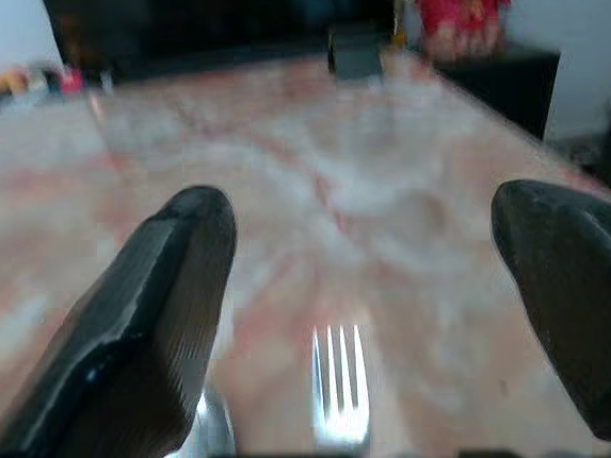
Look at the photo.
> What's the z-distance of the spot at (447, 312) from the camera? Write numbers in words.
twenty-two centimetres
> Report the depth value at the spot at (457, 415). Write numbers in words.
seventeen centimetres
> please estimate depth for the spot at (505, 236)
Write numbers in words.
nine centimetres
> The spot at (139, 177) — depth? Write numbers in words.
forty-seven centimetres
> What's the camera's distance to the spot at (303, 447)? Write numbers in words.
sixteen centimetres
> the depth at the spot at (241, 360)? Write numbers in words.
twenty-one centimetres
> What's the straight distance from the spot at (241, 360) over to the spot at (457, 415)? Write numbers in words.
ten centimetres
